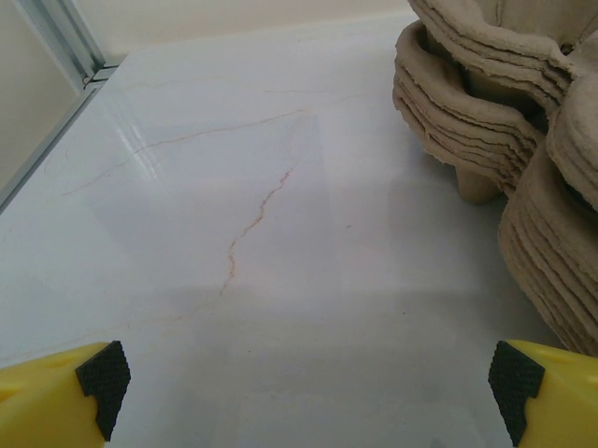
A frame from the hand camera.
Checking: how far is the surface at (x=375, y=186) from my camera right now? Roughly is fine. about 0.22 m
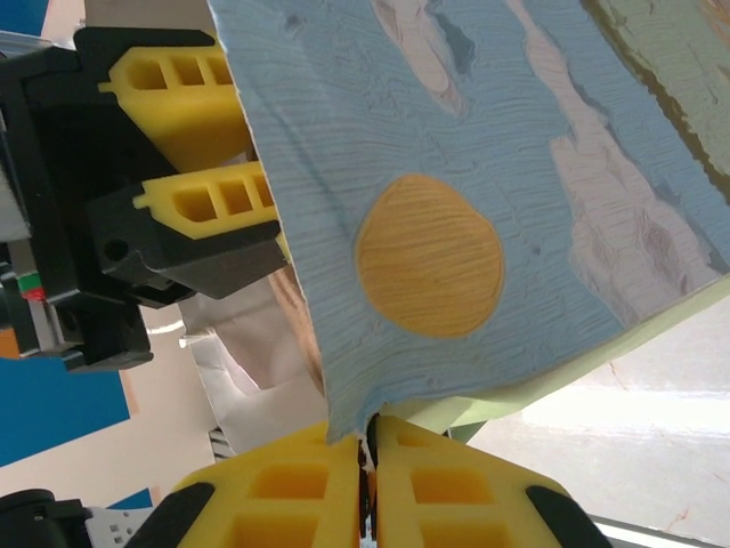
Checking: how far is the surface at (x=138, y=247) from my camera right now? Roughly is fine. about 0.12 m
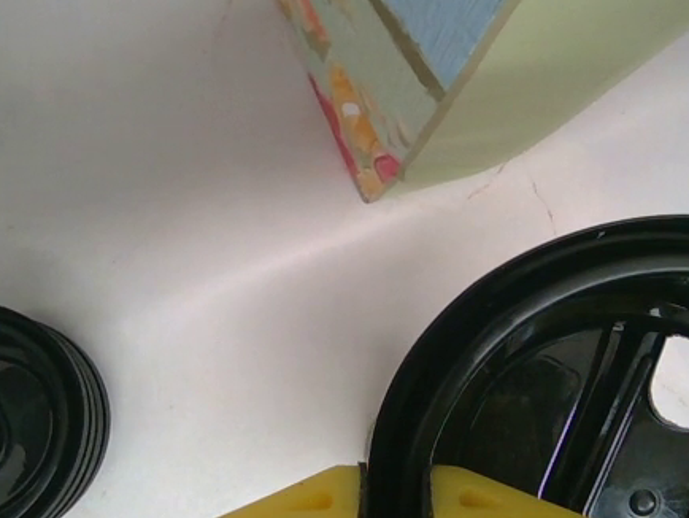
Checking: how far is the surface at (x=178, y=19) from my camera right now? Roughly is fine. about 0.30 m
